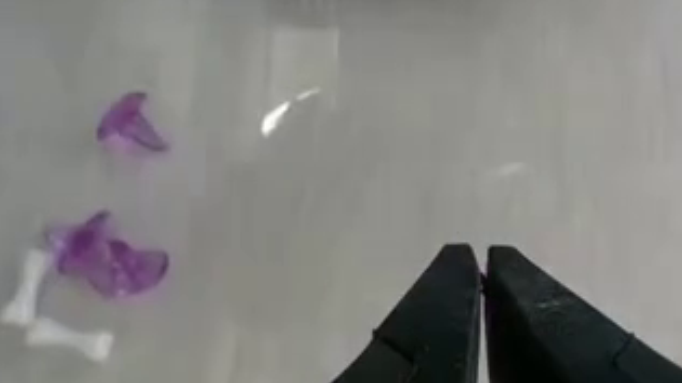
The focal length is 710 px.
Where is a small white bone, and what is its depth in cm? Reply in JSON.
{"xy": [20, 312], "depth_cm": 21.5}
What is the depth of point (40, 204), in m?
0.24
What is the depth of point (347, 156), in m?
0.26
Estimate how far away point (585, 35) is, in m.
0.31
